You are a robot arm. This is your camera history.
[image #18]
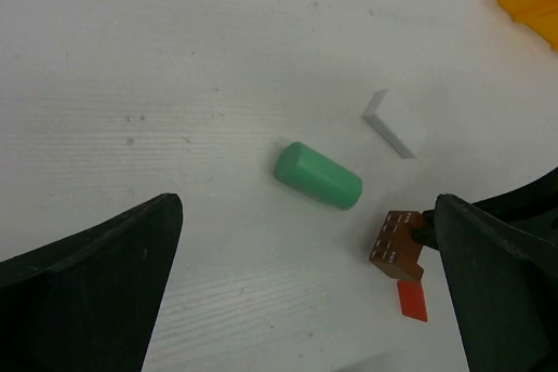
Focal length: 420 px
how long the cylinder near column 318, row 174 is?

I'd say 6.6 cm.

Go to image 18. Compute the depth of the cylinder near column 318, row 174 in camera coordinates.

Maybe 29.4 cm.

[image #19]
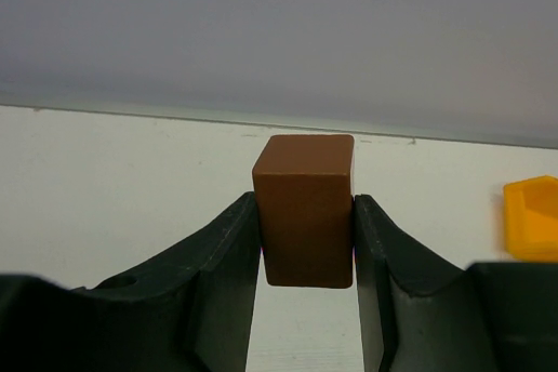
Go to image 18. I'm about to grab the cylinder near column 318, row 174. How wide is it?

Probably around 3.1 cm.

